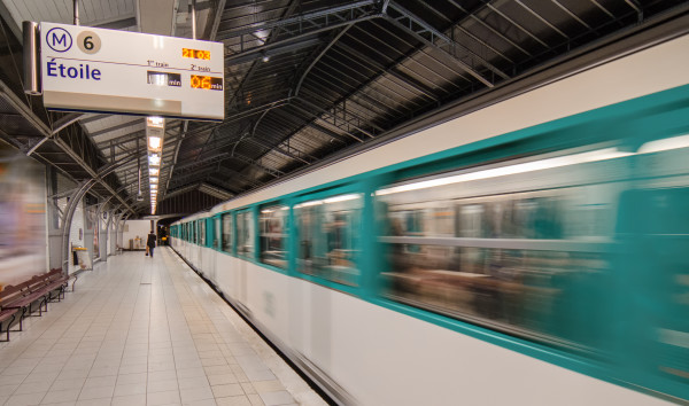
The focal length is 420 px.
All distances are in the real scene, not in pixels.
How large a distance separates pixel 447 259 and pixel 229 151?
26926 mm

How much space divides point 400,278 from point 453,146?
90cm

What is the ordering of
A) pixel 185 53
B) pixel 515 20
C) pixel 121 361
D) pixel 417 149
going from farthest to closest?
pixel 515 20 > pixel 121 361 > pixel 185 53 > pixel 417 149

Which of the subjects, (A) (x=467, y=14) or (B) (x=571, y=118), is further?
(A) (x=467, y=14)

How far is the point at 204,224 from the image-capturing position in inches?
471

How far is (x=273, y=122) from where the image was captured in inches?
867

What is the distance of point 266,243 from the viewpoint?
542 centimetres

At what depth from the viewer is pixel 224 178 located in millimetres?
39906

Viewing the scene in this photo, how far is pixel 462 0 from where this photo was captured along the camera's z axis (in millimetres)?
9797

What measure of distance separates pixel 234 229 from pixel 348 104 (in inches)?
451

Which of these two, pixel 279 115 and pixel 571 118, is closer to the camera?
pixel 571 118

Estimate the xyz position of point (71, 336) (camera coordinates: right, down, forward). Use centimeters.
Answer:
(-424, 208, 650)

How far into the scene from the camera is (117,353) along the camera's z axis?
5.50 metres

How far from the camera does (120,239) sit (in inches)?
1277

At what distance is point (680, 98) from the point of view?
1.24 m

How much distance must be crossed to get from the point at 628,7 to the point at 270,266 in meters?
8.77

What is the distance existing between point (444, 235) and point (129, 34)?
3.18m

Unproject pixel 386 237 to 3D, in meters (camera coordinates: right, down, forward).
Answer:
(0.27, 0.23, 2.70)

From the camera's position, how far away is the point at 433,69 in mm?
12781

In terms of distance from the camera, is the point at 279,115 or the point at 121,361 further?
the point at 279,115

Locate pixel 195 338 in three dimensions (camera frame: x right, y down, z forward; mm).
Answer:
(-2173, 1988, 6113)

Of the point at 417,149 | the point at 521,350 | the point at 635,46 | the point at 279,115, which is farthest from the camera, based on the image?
the point at 279,115

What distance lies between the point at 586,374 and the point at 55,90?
398 cm
